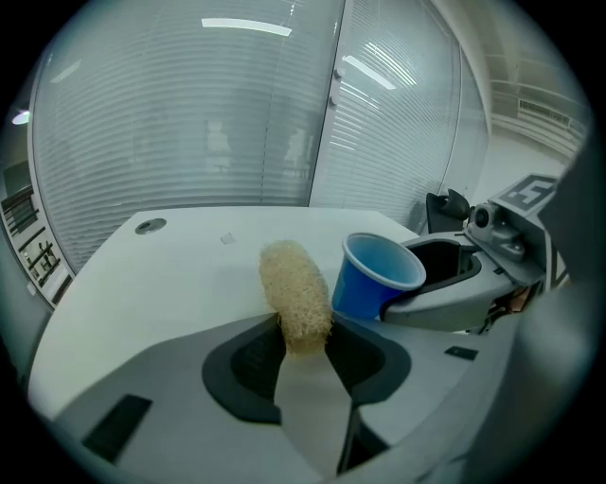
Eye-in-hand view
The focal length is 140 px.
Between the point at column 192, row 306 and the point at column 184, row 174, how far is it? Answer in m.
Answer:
About 0.350 m
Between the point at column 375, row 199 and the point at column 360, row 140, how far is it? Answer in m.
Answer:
About 0.278 m
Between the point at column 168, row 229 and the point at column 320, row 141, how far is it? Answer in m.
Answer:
About 0.429 m
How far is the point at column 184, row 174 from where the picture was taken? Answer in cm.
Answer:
About 28.7 cm
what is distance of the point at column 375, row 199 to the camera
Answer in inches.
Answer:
About 23.4 in
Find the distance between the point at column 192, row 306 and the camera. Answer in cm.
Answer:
About 11.1 cm
